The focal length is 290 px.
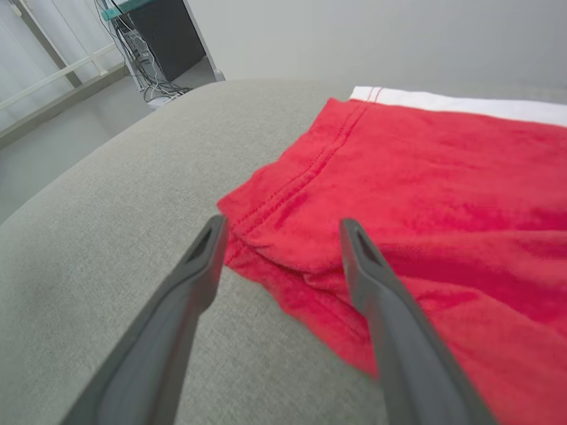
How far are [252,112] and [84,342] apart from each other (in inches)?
11.79

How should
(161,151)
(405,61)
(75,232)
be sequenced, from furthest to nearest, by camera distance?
(405,61) > (161,151) > (75,232)

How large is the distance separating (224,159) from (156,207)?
3.18 inches

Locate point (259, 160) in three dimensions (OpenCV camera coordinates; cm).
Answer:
(-2.3, -5.0, 27.5)

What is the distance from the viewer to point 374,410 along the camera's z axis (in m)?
0.12

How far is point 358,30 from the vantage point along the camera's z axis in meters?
0.60

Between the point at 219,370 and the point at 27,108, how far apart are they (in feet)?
9.48

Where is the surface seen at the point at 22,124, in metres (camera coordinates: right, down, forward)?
(-1.933, -0.650, 2.096)

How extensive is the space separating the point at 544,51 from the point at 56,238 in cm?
70.8

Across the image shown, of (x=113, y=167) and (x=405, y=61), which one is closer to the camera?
(x=113, y=167)

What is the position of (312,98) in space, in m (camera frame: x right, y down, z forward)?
(0.037, -0.146, 0.367)

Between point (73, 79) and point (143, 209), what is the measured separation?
2782 mm

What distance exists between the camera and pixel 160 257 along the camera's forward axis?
0.22m

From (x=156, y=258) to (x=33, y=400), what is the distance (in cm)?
11.3

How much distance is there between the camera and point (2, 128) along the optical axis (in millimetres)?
2032

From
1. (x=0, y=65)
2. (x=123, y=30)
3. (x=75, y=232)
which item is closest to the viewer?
(x=75, y=232)

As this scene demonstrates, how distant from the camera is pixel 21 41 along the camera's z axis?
6.864 feet

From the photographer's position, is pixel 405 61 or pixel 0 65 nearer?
pixel 405 61

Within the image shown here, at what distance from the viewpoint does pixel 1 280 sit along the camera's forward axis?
274 mm

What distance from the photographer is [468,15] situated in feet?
1.51

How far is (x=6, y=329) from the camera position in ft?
0.75

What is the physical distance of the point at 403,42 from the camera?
559 millimetres

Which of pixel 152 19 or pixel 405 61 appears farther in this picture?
pixel 152 19
